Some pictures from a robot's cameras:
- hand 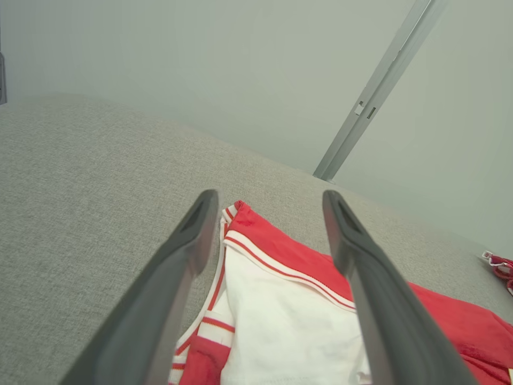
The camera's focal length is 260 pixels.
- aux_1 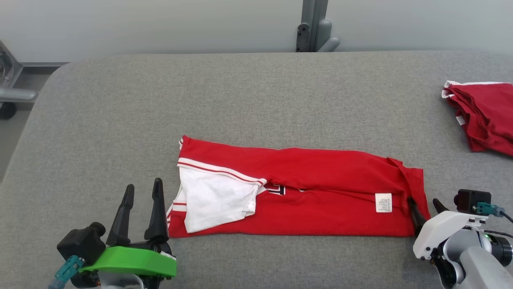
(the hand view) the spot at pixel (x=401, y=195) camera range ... 77.3 centimetres
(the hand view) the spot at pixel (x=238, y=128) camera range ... 68.6 centimetres
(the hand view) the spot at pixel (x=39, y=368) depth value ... 14.8 centimetres
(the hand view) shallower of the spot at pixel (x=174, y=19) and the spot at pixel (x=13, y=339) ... the spot at pixel (x=13, y=339)
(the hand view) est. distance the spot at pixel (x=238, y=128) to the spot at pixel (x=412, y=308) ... 65.8 centimetres
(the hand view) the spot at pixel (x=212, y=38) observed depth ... 57.2 centimetres
